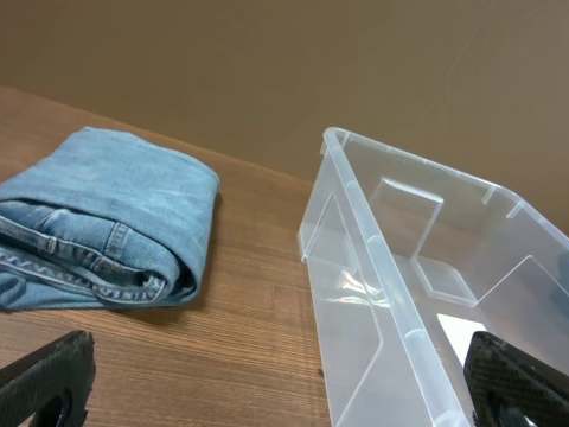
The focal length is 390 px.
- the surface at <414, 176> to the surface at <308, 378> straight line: 28.8 cm
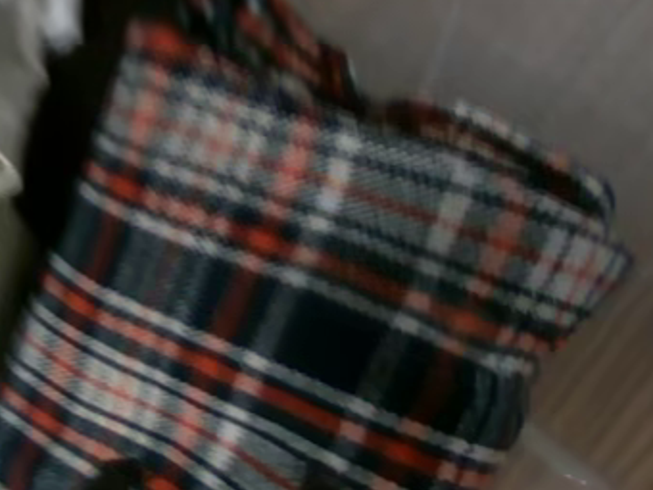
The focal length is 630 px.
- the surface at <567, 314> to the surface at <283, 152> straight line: 8.4 cm
